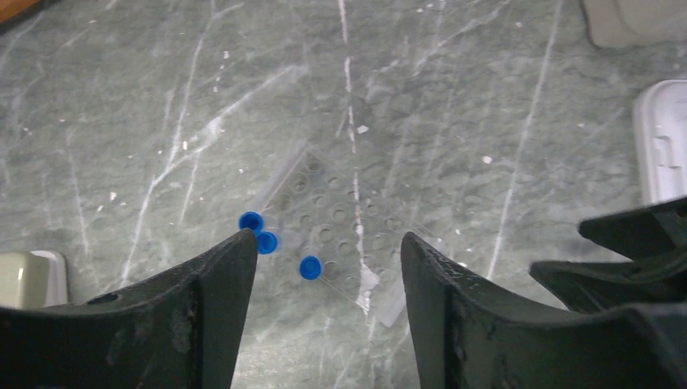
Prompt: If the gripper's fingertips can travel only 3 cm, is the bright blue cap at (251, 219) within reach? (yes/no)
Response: No

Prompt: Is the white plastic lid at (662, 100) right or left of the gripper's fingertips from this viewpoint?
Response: Right

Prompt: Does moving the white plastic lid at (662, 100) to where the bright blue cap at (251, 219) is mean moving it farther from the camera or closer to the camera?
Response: Closer

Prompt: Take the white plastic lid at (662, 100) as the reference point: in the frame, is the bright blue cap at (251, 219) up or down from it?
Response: Down

